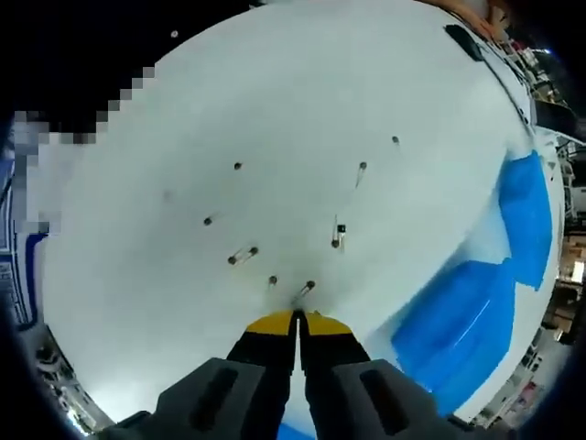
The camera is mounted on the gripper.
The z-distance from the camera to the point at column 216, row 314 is 12 centimeters.
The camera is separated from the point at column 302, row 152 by 12 centimeters.
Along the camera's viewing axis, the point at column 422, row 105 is 13 centimeters out.
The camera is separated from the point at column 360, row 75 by 13 centimeters.
